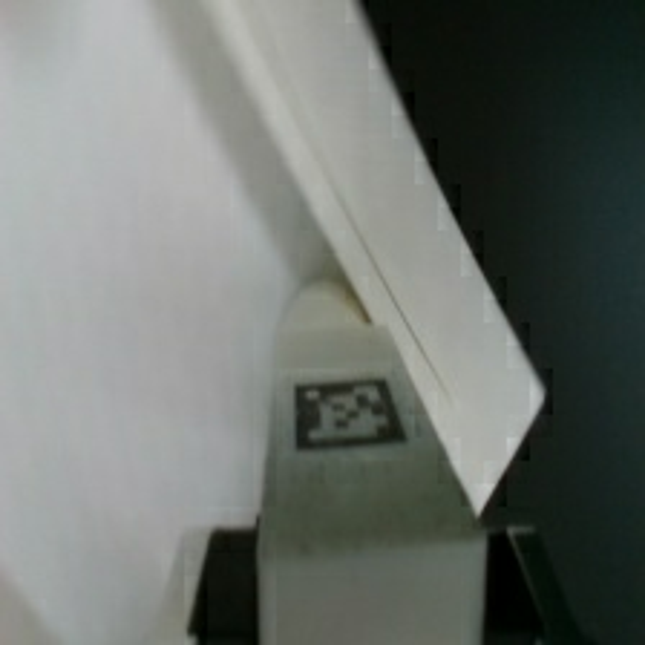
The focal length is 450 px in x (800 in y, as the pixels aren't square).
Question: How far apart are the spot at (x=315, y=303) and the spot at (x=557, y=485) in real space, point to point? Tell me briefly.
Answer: Just about 100 mm.

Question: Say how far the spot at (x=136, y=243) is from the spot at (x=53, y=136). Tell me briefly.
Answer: About 29 mm, straight-line.

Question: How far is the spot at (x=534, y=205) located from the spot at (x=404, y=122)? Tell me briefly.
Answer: They're about 60 mm apart.

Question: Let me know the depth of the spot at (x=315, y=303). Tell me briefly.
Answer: It's roughly 144 mm from the lens.

